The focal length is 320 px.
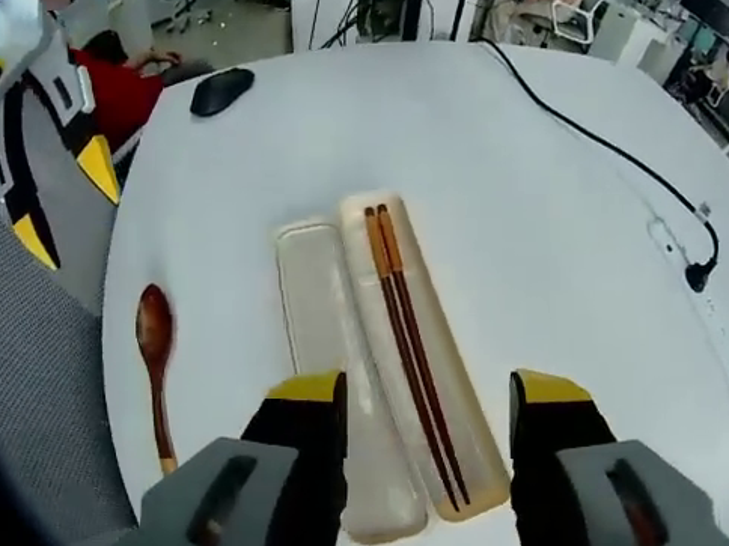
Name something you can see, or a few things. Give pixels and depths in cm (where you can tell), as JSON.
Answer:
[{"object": "black mouse", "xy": [222, 89], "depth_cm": 33.3}, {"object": "white table", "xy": [556, 257], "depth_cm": 24.4}, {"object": "wooden spoon", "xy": [154, 361]}, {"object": "open beige cutlery case", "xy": [449, 438], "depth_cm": 17.8}, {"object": "black cable", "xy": [616, 152]}]

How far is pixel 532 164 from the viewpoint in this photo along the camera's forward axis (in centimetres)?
29.7

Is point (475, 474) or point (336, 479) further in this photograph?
point (475, 474)

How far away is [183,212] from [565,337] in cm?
35.6

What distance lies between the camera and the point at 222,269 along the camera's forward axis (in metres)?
0.243

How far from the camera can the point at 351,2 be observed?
135.5 centimetres

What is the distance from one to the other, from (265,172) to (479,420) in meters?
0.278

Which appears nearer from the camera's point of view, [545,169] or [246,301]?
[246,301]

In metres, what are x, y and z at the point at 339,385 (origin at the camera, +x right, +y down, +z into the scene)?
(-0.009, 0.038, 0.102)

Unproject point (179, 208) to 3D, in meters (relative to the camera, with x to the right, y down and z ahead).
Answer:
(-0.186, -0.056, 0.274)

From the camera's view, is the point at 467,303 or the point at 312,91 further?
the point at 312,91

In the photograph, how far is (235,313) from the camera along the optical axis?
0.227 metres

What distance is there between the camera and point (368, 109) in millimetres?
337

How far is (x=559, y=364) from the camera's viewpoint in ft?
0.661

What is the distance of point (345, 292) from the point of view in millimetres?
233

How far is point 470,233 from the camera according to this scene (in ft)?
0.842

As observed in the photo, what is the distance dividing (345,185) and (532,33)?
220.2 centimetres

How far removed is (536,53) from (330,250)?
59.5cm
